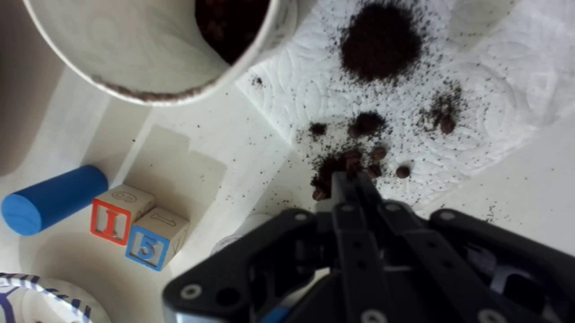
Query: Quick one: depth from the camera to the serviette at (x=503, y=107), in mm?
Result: 195 millimetres
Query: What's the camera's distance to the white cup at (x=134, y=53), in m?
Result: 0.133 metres
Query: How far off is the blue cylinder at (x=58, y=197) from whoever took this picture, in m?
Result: 0.219 metres
